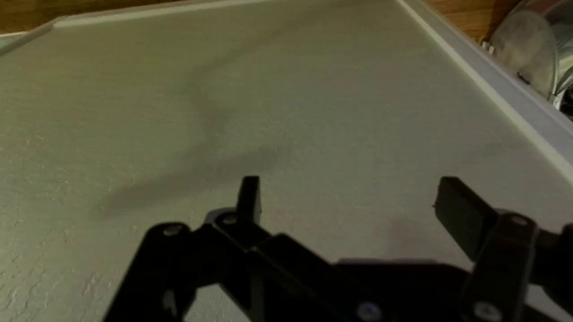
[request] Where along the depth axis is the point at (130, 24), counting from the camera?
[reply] 1.154m
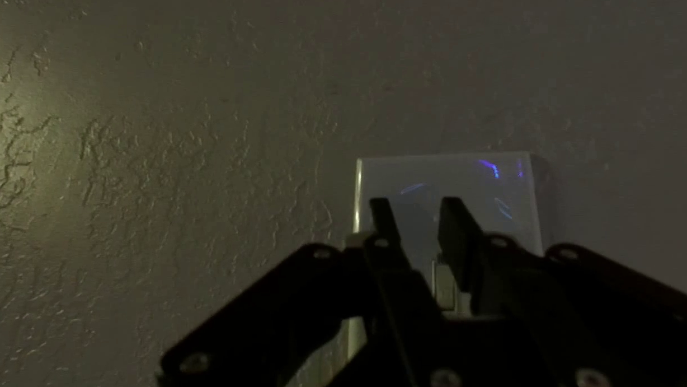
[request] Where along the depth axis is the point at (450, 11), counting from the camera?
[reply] 0.226m
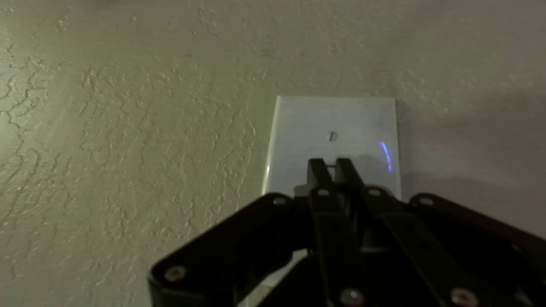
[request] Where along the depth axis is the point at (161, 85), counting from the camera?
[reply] 0.254m
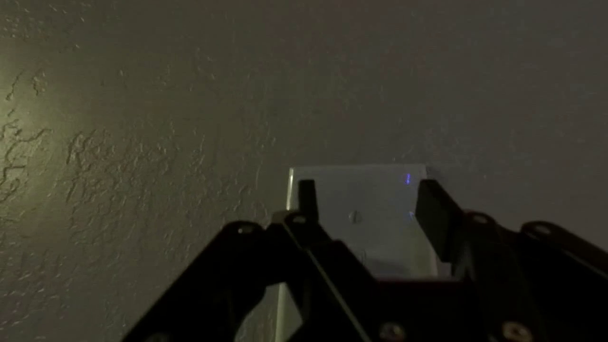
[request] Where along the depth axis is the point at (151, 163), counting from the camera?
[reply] 0.243m
